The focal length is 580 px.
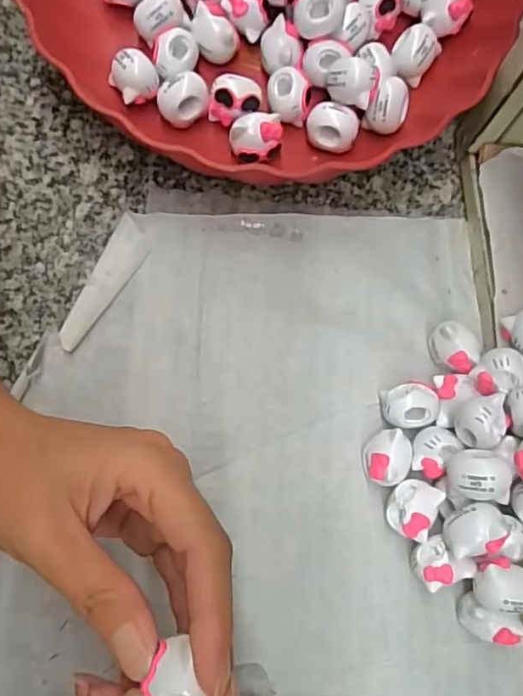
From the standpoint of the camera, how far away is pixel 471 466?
23.4 cm

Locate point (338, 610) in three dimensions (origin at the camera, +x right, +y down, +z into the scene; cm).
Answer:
(3.4, 11.7, 24.8)

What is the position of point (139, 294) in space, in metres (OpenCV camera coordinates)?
(-0.059, -0.025, 0.283)

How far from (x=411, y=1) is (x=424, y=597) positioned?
30.7 centimetres

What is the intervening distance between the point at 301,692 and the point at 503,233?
232 mm

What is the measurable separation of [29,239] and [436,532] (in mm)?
239

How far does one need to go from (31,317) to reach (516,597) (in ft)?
0.816

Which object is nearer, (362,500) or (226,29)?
(362,500)

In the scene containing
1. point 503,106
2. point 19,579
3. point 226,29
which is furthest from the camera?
point 226,29

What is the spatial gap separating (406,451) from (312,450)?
4.2cm

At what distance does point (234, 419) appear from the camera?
267 millimetres

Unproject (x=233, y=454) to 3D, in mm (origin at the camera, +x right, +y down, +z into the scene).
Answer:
(-13, 50, 263)

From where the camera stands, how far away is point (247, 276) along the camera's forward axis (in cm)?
28.7

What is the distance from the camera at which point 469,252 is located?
0.984 ft

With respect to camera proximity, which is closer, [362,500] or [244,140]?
[362,500]

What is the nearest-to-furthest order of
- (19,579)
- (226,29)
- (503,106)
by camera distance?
(19,579)
(503,106)
(226,29)

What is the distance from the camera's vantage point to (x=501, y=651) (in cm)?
24.8

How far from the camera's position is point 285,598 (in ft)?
0.810

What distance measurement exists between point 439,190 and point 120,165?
0.549ft

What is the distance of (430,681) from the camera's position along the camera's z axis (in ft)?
0.800

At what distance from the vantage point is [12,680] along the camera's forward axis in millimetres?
232

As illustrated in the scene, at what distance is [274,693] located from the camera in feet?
0.775

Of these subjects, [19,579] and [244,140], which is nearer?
[19,579]
